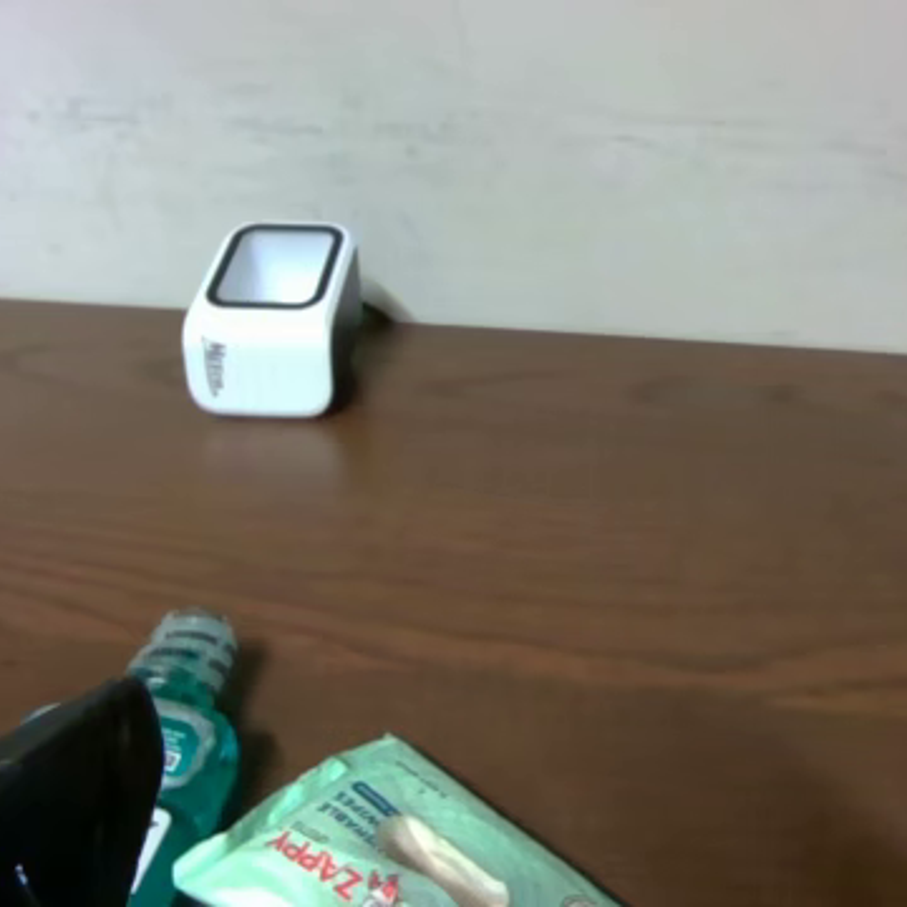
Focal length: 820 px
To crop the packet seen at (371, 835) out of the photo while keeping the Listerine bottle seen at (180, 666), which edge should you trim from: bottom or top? Bottom
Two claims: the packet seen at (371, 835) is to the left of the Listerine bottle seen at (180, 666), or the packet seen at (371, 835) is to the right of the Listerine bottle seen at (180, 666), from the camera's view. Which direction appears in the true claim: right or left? Right
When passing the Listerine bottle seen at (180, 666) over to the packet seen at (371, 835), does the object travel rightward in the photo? Yes
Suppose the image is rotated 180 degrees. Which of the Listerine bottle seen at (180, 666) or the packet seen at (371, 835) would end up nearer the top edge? The packet
